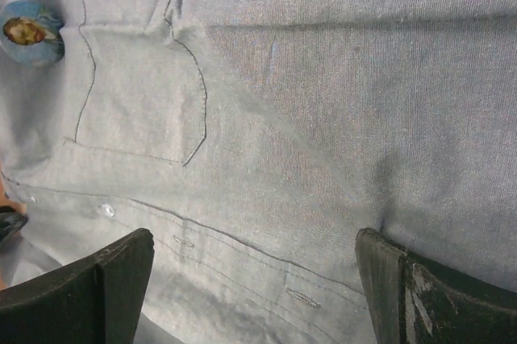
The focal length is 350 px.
Measured sideways from the fingers, the position of the chest pocket at <139, 97> is 75 mm left.
Distance from the claw tips to the brooch at <30, 32> is estimated at 234 mm.
Seen from the camera, the chest pocket at <139, 97> lies at a depth of 227 mm.
